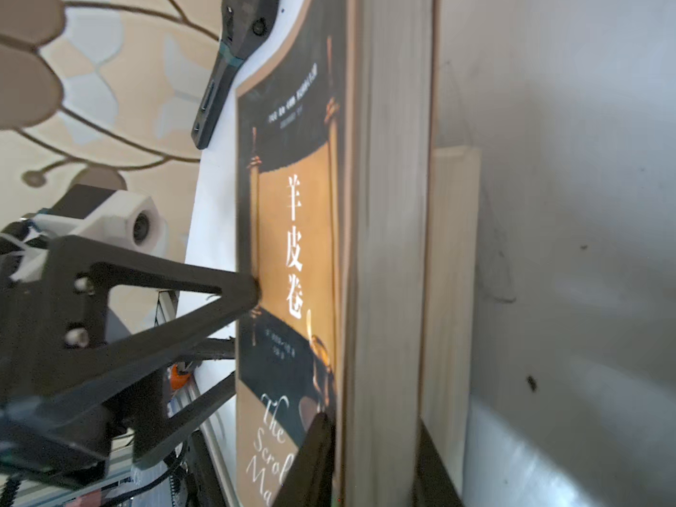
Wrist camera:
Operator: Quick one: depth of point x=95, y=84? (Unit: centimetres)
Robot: I'd estimate 35.3 cm.
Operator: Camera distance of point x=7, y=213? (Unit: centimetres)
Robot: That's 36.4 cm.
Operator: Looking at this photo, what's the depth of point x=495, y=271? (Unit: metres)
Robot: I'd estimate 0.107 m.
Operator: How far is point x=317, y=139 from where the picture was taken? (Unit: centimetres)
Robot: Looks like 9.5 cm.
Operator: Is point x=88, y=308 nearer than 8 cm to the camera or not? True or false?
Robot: false
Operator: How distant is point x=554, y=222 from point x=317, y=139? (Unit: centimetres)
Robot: About 7.5 cm apart.
